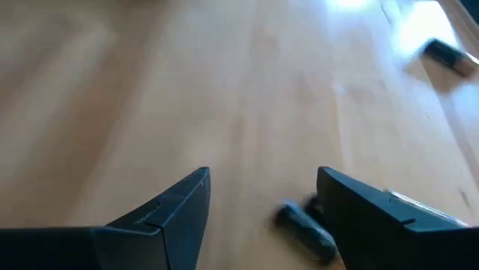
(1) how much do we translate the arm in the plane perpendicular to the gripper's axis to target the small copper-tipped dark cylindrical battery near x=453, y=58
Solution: Right by 17.9 cm; up by 4.3 cm
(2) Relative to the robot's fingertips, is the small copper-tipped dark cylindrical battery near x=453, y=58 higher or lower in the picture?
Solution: Higher
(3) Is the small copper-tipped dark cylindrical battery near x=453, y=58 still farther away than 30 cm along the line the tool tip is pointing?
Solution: No
